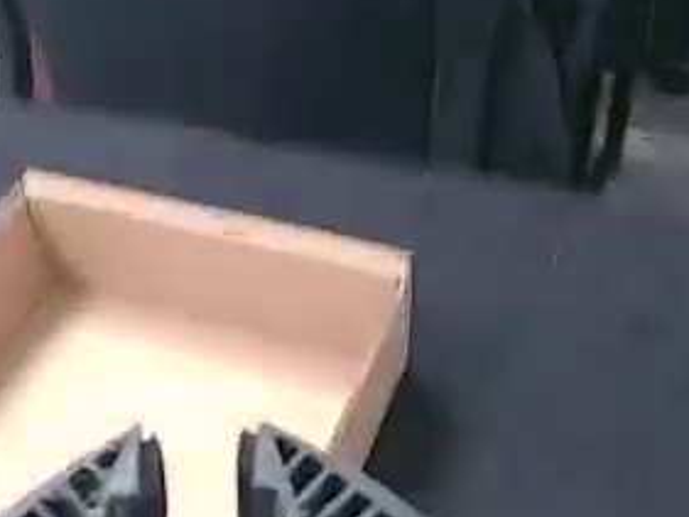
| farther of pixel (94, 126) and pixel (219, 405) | Pixel (94, 126) |
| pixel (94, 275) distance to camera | 16.0 inches |
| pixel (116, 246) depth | 15.4 inches |
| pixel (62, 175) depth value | 18.7 inches |
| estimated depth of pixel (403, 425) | 14.5 inches |
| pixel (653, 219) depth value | 17.2 inches |
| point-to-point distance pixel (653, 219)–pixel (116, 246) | 8.1 inches |
